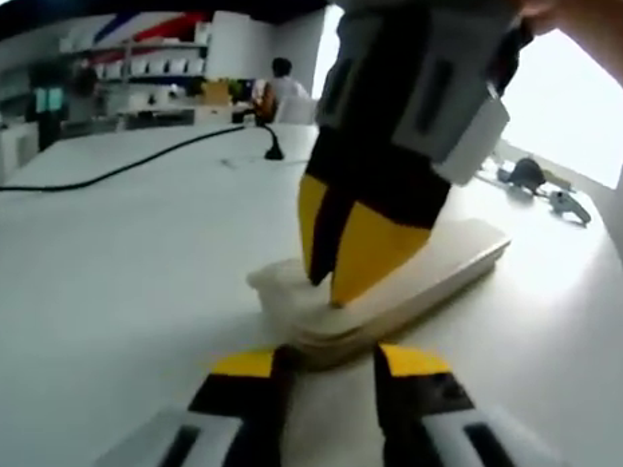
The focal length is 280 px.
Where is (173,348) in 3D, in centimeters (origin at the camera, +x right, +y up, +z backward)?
(-6.7, -5.5, -11.5)

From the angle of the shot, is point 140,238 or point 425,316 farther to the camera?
point 140,238

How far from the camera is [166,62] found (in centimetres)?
337.0

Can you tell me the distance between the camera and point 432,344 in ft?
0.446

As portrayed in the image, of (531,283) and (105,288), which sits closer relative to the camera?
(105,288)

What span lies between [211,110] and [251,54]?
8.591 feet

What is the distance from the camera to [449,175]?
0.072 m

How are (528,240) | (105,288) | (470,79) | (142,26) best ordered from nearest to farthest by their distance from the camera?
(470,79)
(105,288)
(528,240)
(142,26)

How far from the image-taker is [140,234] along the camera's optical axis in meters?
0.202

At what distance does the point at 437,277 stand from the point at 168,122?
3442 millimetres

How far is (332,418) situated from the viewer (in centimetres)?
9.6

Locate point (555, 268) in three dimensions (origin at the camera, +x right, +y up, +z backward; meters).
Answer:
(0.274, -0.043, -0.226)

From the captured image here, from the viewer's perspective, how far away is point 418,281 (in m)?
0.147

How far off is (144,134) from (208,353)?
30.36 inches

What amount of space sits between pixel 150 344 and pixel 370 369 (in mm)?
108

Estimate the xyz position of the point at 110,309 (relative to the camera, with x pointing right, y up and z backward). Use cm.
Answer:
(-11.5, -4.4, -12.6)

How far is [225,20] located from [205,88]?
8.430ft

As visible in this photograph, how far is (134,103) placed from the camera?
7.331 feet

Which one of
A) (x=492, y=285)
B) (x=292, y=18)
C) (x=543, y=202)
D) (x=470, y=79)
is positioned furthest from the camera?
(x=292, y=18)

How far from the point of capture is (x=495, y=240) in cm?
21.1

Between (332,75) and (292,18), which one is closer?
(332,75)

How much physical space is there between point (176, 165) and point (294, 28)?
15.767 ft

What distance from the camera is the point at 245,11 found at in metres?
3.661
